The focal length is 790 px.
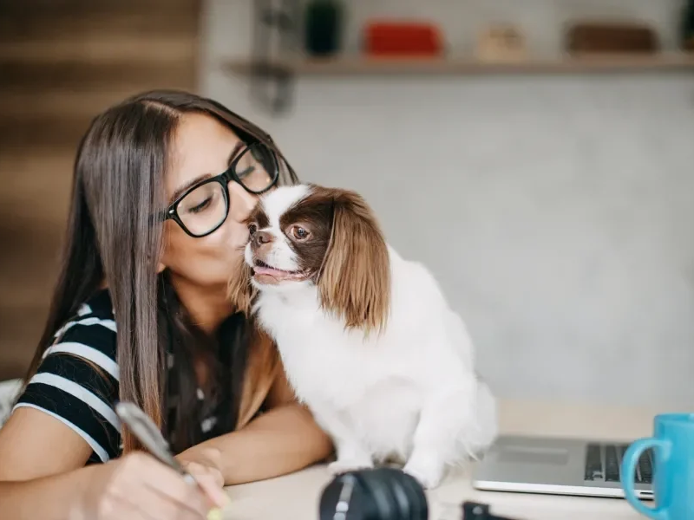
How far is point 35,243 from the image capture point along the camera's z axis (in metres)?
2.99

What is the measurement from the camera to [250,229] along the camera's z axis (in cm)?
103

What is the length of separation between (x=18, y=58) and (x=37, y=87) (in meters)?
0.14

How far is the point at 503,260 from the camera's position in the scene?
2.72 metres

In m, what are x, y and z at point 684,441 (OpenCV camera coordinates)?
(0.30, 0.16, 0.69)

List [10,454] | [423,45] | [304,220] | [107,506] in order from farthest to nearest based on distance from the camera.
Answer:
[423,45], [304,220], [10,454], [107,506]

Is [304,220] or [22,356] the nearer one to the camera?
[304,220]

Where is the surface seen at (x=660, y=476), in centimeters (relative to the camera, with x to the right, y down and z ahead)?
(29, 20, 71)

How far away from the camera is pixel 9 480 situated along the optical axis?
788 millimetres

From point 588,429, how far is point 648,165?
62.7 inches

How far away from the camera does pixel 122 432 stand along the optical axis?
0.92 m

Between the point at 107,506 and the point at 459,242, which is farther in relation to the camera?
the point at 459,242

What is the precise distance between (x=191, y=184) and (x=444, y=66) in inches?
67.0

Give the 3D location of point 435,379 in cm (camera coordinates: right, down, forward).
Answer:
(11, 15, 95)

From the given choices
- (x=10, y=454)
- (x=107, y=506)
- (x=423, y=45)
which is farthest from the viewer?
(x=423, y=45)

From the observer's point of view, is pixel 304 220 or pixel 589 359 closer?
pixel 304 220

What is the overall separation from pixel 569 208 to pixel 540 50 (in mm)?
551

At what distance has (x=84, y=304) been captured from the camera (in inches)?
42.1

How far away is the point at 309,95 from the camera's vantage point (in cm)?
284

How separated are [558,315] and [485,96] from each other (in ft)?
2.64

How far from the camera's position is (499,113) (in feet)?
8.92

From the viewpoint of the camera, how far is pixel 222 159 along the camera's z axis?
42.0 inches

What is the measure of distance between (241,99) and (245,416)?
1966 millimetres
